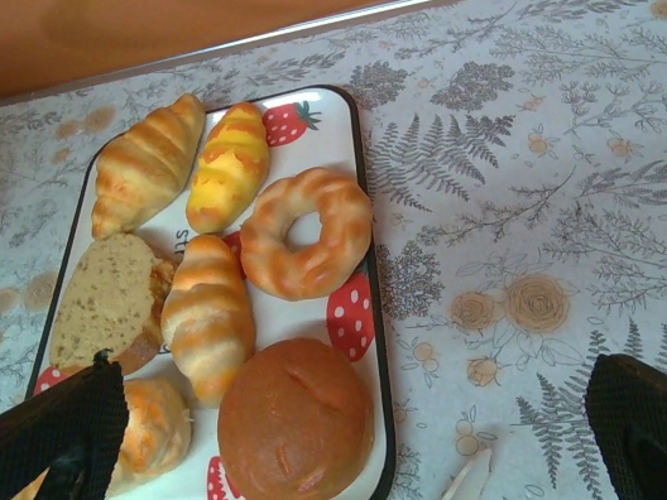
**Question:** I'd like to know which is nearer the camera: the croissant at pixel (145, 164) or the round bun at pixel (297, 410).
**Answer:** The round bun

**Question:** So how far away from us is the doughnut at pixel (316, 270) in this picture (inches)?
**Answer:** Approximately 13.1 inches

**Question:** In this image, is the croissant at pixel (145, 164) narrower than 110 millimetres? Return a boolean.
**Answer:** True

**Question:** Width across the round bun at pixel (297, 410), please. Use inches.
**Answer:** Approximately 3.5 inches

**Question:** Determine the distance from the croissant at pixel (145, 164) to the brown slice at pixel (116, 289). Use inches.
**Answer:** Approximately 4.1 inches

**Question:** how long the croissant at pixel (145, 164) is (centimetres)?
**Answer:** Approximately 11.6 centimetres

